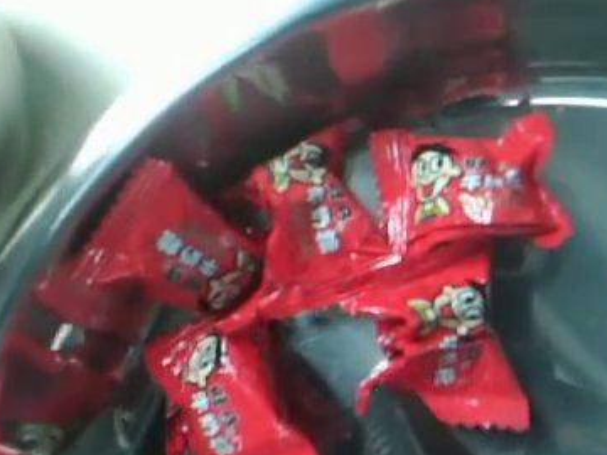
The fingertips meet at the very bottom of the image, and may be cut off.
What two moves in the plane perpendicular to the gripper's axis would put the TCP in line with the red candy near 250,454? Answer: Left by 0.3 cm, down by 2.8 cm
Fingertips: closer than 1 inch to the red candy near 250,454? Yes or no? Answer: No
